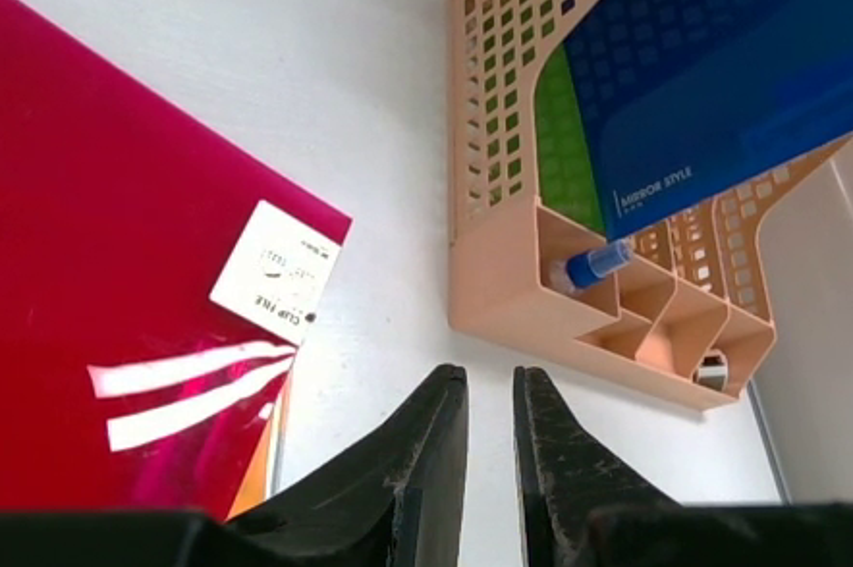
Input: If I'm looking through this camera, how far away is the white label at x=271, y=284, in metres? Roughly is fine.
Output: 0.40 m
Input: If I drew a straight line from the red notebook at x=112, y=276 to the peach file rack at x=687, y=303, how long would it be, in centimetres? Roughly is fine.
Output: 45 cm
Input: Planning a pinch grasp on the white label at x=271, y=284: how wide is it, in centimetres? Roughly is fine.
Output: 5 cm
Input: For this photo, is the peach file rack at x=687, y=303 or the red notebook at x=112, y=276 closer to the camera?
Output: the red notebook
